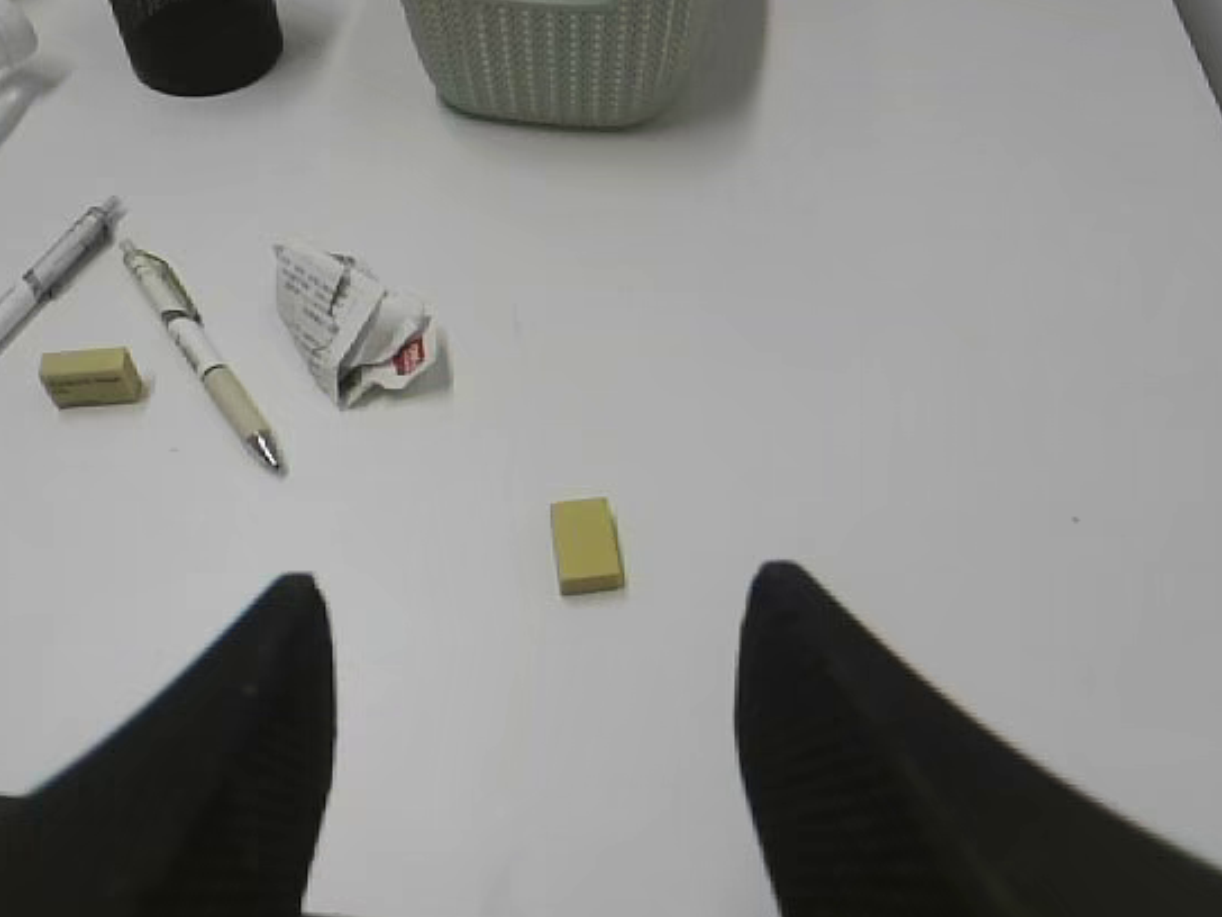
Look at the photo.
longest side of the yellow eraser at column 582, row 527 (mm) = 33
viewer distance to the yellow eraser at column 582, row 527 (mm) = 382
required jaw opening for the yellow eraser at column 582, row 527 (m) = 0.021
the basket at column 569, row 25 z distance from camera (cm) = 47.8
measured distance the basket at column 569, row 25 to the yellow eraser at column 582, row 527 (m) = 0.228
